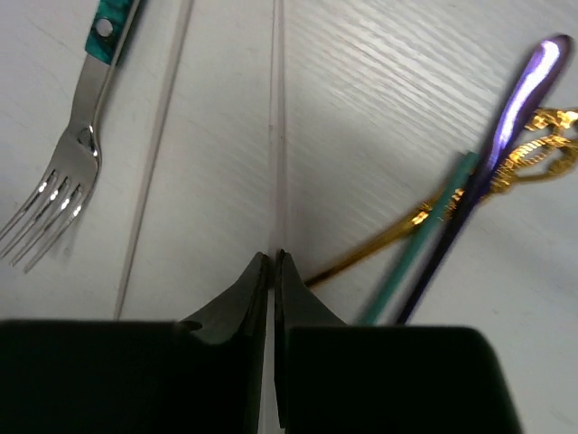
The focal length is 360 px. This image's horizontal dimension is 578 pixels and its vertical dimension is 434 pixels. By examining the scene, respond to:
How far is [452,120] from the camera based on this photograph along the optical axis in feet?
0.430

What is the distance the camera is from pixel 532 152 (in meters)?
0.129

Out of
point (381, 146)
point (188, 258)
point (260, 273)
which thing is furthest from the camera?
point (188, 258)

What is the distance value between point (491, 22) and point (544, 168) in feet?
0.183

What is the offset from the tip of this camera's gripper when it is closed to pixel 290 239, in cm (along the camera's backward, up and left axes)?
(-0.4, 0.9, -0.7)

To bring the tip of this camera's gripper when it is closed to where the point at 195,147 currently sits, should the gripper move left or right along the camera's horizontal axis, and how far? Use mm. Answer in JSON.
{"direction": "left", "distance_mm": 34}

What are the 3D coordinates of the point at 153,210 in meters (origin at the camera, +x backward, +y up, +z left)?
(-0.162, 0.006, 0.062)

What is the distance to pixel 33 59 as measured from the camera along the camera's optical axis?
15.4 centimetres

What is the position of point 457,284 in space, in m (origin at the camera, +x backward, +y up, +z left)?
(-0.146, -0.026, -0.070)

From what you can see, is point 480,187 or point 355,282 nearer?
point 480,187

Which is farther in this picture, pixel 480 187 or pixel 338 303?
pixel 338 303

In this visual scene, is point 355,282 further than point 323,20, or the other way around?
point 355,282

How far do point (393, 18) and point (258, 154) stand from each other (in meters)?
0.071

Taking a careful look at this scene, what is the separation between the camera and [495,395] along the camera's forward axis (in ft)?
0.099

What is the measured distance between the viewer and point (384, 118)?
0.444 feet

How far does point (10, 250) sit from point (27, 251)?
0.41 inches

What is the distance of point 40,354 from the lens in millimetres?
32

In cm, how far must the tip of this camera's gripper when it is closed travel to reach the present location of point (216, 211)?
3.4

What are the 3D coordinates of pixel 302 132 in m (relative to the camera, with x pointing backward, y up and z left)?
(-0.142, 0.036, -0.006)

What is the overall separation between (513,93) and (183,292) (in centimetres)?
15.9

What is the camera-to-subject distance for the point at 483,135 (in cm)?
13.0

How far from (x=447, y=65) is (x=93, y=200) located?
162 millimetres

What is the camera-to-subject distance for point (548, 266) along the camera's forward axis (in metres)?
0.138

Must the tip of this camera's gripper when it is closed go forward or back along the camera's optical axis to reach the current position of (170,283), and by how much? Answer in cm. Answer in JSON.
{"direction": "forward", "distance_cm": 2.0}

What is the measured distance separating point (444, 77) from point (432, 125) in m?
0.017

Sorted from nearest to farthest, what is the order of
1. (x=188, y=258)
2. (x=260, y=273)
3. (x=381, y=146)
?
(x=260, y=273) → (x=381, y=146) → (x=188, y=258)

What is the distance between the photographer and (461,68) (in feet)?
0.415
